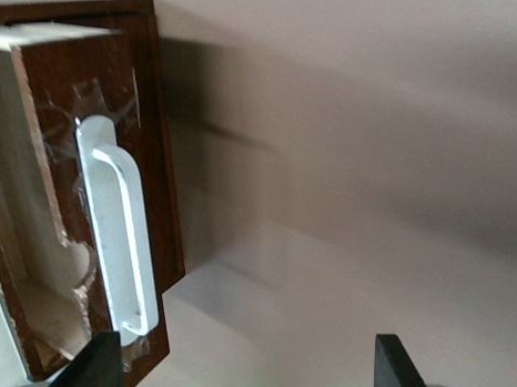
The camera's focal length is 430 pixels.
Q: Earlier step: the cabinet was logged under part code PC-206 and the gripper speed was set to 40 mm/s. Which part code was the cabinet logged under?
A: The cabinet was logged under part code PC-206.
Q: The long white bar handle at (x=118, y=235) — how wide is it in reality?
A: ~4.3cm.
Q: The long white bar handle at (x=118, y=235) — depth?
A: ~34.2cm.
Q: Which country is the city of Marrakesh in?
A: Marrakesh is in Morocco.
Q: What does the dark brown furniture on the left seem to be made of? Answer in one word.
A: Wood
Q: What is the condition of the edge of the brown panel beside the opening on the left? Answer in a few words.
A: Chipped and rough
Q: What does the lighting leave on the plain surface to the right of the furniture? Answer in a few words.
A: Soft, blurry shadows
